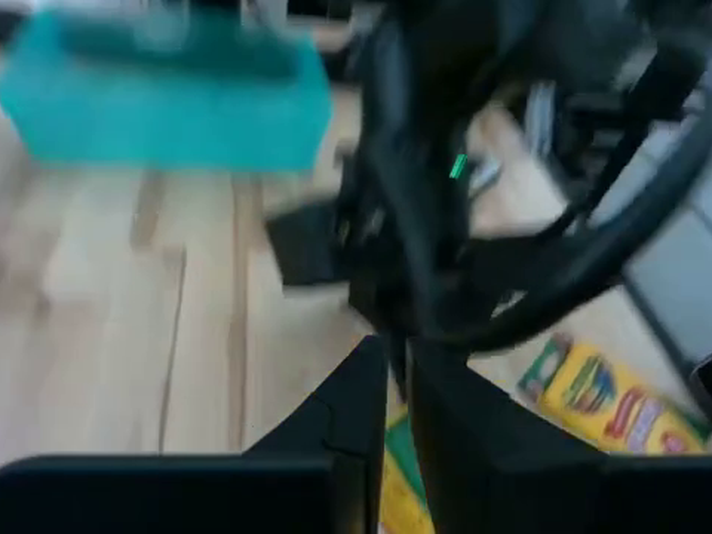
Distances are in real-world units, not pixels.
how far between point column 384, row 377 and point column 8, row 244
347 millimeters

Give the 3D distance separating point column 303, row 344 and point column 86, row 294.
146 millimeters

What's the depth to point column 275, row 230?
213 millimeters

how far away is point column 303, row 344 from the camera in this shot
316 millimeters

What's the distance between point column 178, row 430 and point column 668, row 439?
301 millimeters

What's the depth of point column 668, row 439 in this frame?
304 millimeters

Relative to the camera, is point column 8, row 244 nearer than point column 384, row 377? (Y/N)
N

